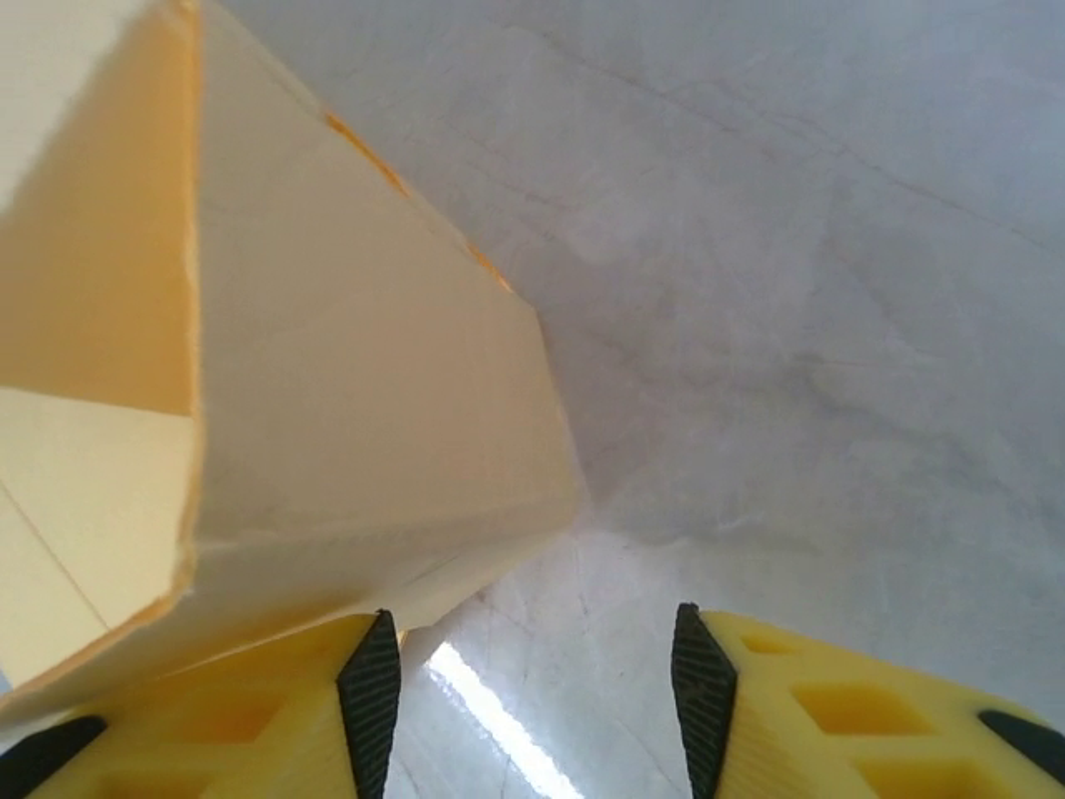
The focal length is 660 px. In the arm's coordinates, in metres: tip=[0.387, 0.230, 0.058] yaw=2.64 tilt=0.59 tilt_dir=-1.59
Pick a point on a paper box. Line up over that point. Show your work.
Paper box: at (283, 415)
Where the gripper would land: (599, 581)
Error right in the image ~ -0.010 m
Error up in the image ~ 0.032 m
Image right, in the arm's axes = (cos(yaw), sin(yaw)) = (cos(2.64), sin(2.64)) = (-0.877, 0.481)
Image up, in the arm's axes = (-sin(yaw), cos(yaw)) = (-0.481, -0.877)
Move = error right * image right + error up * image up = -0.010 * (-0.877, 0.481) + 0.032 * (-0.481, -0.877) = (-0.007, -0.033) m
Goal = tip + move = (0.387, 0.230) + (-0.007, -0.033) = (0.380, 0.197) m
Distance to move = sqrt((-0.007)**2 + (-0.033)**2) = 0.034 m
Lined up before the move (within 0.02 m)? 0.034 >= 0.02, so no
